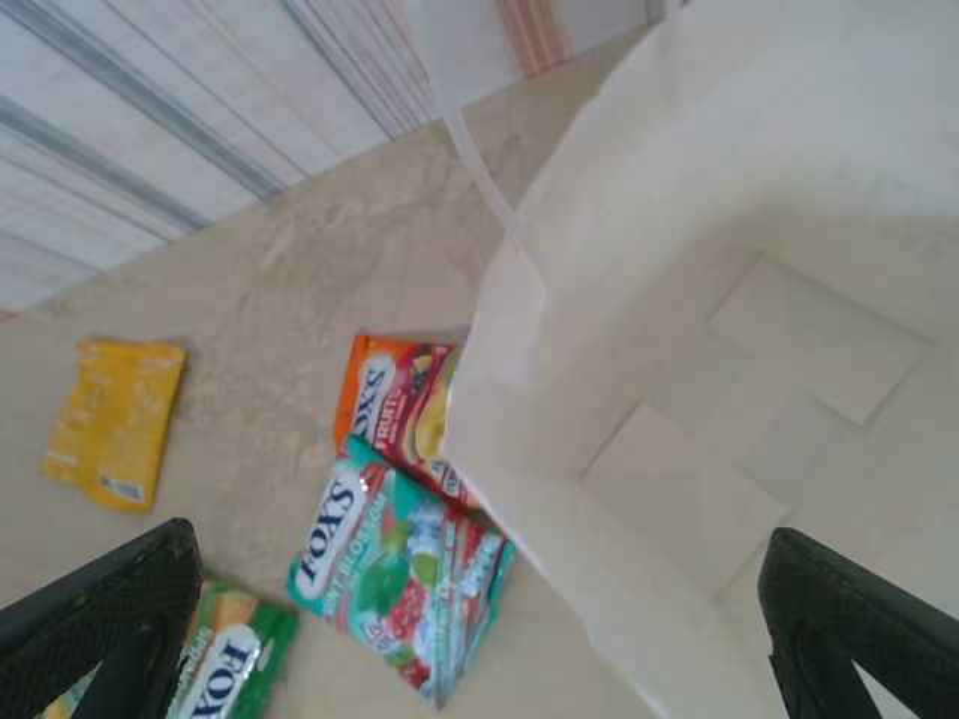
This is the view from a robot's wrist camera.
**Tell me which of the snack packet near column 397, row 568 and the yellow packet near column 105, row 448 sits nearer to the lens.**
snack packet

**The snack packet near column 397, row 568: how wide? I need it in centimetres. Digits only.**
14.1

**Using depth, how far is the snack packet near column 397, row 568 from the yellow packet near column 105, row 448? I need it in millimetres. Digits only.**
319

